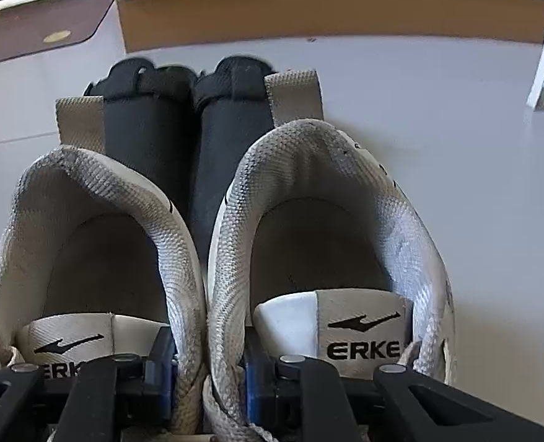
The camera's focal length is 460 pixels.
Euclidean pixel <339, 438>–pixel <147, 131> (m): 0.321
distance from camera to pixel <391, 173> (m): 0.419
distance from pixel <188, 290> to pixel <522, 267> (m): 0.303
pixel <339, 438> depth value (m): 0.066
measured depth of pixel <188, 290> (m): 0.129
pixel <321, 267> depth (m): 0.166
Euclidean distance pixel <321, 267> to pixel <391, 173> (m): 0.277
